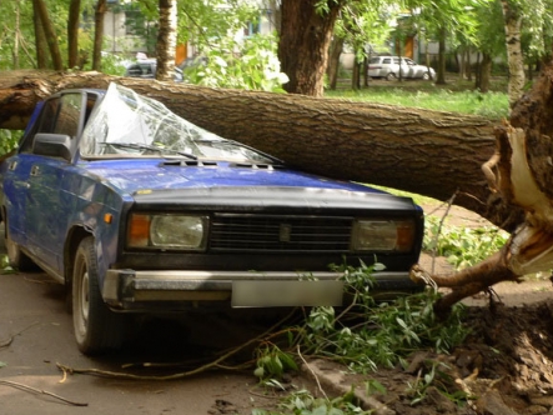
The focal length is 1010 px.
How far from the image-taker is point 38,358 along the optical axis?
20.5 feet

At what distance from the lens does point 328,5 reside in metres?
13.3

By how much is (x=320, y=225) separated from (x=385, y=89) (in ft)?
137

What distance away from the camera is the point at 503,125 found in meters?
4.95

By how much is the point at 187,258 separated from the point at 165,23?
29.9 feet

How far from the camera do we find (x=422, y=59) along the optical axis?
68641mm

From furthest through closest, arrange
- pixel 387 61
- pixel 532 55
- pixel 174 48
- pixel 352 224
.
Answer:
pixel 387 61, pixel 532 55, pixel 174 48, pixel 352 224

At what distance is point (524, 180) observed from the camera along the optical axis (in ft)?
16.1

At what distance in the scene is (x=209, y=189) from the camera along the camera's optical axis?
230 inches

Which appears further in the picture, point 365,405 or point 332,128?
point 332,128

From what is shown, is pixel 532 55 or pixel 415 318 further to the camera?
pixel 532 55

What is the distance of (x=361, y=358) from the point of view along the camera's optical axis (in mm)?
5666

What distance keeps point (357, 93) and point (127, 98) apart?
36378 mm

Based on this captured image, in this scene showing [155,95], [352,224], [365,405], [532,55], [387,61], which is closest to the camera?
[365,405]

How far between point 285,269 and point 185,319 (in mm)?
1559

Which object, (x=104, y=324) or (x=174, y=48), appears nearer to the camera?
(x=104, y=324)

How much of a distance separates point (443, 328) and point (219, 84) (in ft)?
21.2

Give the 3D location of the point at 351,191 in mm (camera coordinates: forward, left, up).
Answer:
(6277, -464, 97)

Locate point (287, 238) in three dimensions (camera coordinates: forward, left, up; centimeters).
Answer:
(591, -7, -18)

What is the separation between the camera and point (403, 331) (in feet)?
19.2

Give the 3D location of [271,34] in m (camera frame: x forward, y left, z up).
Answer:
(13.78, 0.07, 2.36)

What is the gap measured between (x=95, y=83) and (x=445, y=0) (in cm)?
656

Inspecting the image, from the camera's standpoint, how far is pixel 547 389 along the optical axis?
209 inches
